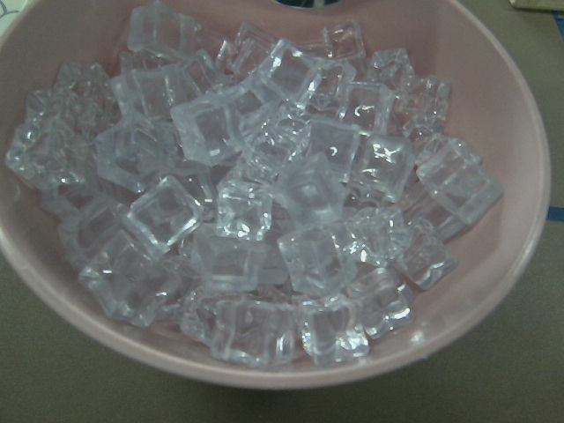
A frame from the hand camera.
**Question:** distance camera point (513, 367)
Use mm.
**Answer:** 207 mm

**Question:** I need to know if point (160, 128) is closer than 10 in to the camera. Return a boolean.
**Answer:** True

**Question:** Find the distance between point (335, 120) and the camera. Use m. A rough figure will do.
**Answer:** 0.19 m

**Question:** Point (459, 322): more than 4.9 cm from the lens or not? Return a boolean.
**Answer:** True

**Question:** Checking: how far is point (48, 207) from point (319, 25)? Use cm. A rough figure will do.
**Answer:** 16 cm

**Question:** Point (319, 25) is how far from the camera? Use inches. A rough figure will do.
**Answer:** 9 in

